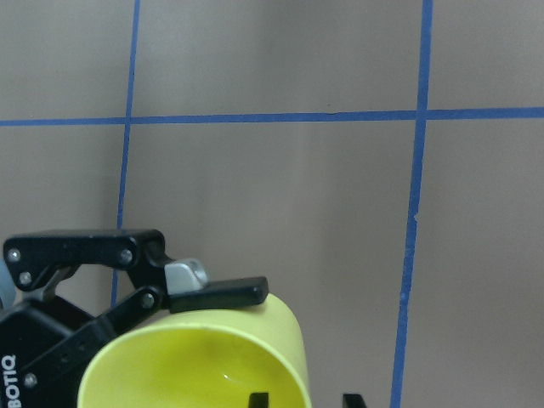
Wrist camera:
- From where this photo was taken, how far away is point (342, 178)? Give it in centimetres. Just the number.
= 43
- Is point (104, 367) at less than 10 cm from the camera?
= No
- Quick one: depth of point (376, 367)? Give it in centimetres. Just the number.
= 41
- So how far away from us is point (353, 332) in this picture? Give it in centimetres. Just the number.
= 42
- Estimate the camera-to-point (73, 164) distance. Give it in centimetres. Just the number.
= 61
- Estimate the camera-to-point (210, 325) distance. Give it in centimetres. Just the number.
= 16
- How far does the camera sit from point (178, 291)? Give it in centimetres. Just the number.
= 19
